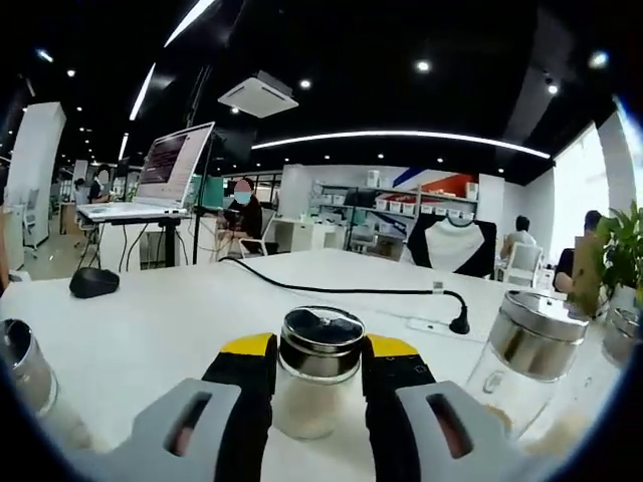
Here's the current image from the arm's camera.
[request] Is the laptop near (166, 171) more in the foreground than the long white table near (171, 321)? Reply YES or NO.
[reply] NO
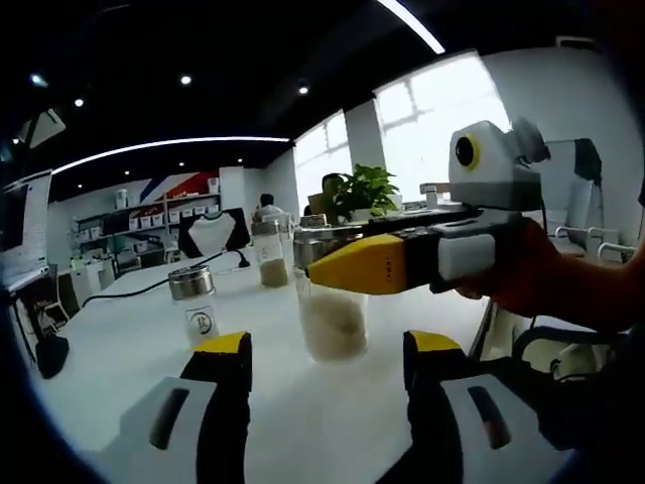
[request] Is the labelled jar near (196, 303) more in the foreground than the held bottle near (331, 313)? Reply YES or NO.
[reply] NO
